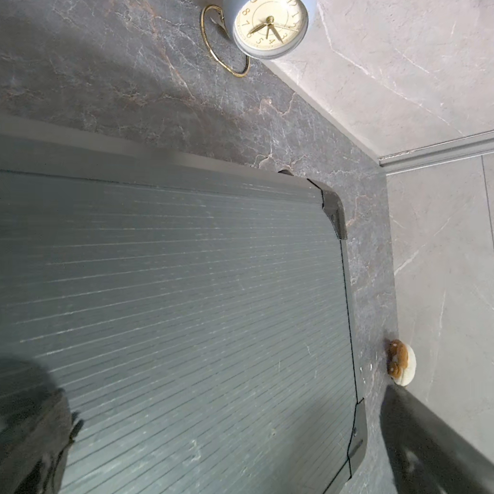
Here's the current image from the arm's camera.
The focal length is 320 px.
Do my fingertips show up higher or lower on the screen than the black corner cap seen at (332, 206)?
Lower.
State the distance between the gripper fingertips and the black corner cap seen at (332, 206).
About 19.5 centimetres.
